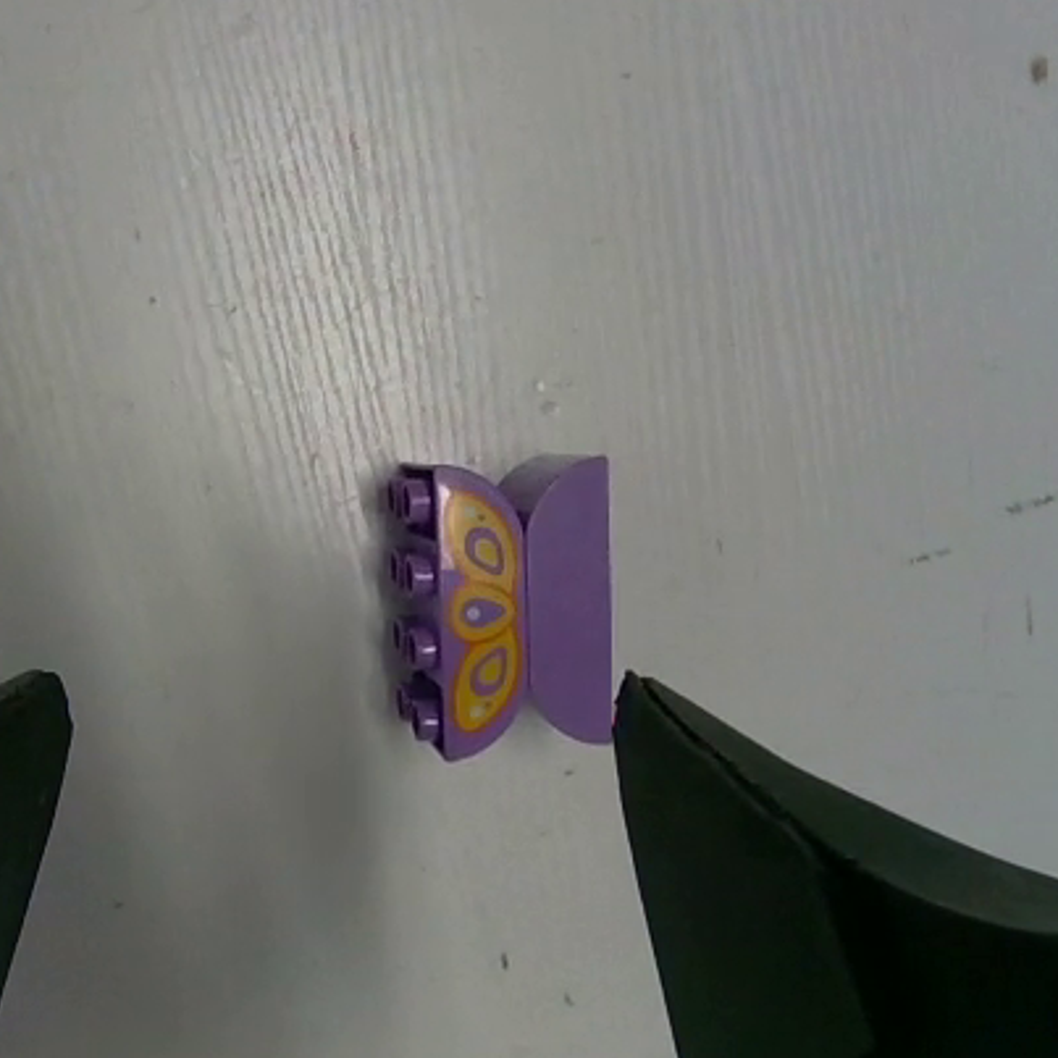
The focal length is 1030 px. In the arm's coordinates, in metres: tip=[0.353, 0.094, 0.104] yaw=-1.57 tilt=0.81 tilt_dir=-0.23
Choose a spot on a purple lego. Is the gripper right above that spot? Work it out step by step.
Purple lego: pixel (500, 568)
Going straight down, the gripper lands at: (259, 614)
Error right in the image ≈ 0.047 m
Error up in the image ≈ 0.014 m
Image right, in the arm's axes = (cos(yaw), sin(yaw)) = (cos(-1.57), sin(-1.57)) = (0.001, -1.000)
Image up, in the arm's axes = (-sin(yaw), cos(yaw)) = (1.000, 0.001)
Move = error right × image right + error up × image up = 0.047 × (0.001, -1.000) + 0.014 × (1.000, 0.001) = (0.014, -0.047) m
Goal = tip + move = (0.353, 0.094) + (0.014, -0.047) = (0.367, 0.047) m
Distance to move = √(0.014² + (-0.047)²) = 0.049 m
Lined up (within 0.02 m)? 0.049 ≥ 0.02, so no
